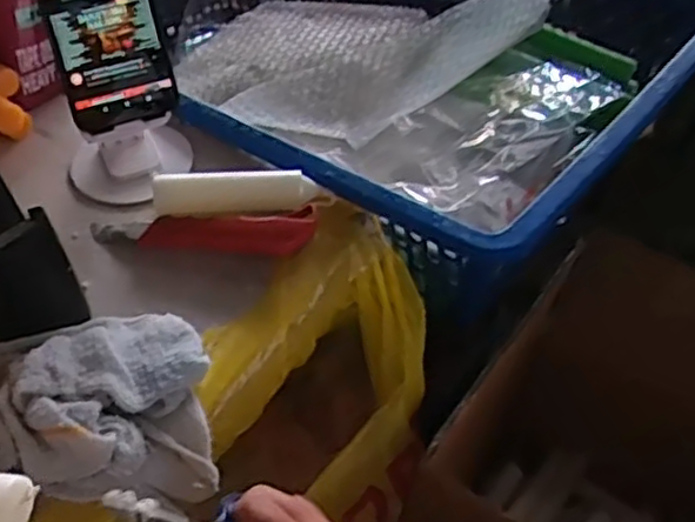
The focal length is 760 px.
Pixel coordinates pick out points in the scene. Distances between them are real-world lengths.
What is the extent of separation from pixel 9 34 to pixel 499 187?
427mm

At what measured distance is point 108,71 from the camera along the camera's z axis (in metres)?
0.509

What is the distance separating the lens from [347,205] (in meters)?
0.550

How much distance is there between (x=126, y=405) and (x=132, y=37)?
0.827ft

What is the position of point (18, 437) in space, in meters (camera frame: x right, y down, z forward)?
(-0.174, 0.094, 0.392)

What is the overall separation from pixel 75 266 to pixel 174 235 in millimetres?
73

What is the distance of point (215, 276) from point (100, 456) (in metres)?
0.160

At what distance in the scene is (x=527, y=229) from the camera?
1.659 feet

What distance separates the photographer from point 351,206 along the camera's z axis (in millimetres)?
549

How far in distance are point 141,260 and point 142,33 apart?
0.518ft

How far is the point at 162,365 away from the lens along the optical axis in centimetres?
43.6

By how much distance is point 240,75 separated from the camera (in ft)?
2.425

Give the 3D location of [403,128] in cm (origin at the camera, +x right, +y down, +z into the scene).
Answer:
(5.3, -12.5, 71.6)

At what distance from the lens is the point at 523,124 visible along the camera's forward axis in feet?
2.235

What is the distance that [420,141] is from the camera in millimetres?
714

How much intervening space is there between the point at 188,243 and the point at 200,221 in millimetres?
18

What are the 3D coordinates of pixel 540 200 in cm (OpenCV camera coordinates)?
(13.2, -4.2, 52.8)

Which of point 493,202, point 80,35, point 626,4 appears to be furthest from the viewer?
point 626,4

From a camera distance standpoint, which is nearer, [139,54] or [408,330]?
[139,54]

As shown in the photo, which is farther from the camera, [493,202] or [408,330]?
[493,202]

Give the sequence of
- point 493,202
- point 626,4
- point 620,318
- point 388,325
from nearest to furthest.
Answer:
point 388,325 → point 493,202 → point 626,4 → point 620,318

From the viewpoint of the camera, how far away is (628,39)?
791 millimetres

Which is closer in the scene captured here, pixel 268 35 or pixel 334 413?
pixel 334 413
